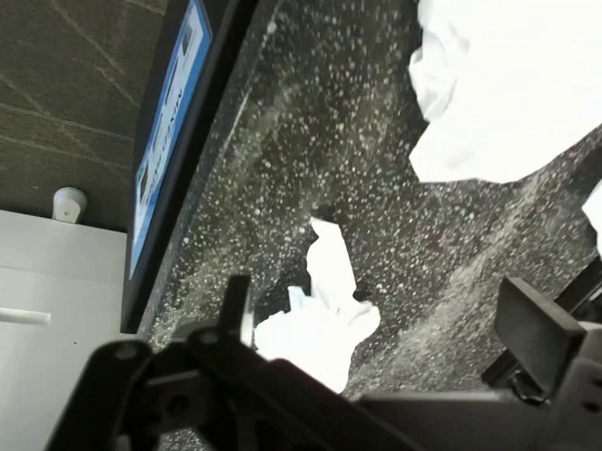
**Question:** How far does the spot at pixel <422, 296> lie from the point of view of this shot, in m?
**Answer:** ~0.344 m

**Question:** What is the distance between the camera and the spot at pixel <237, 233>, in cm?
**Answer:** ~26.6 cm

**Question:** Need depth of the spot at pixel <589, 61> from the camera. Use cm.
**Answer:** ~20.7 cm

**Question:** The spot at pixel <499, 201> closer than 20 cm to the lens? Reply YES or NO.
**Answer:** NO

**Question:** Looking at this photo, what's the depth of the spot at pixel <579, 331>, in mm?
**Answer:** ~128 mm

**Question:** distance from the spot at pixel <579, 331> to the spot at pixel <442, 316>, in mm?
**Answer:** ~244 mm

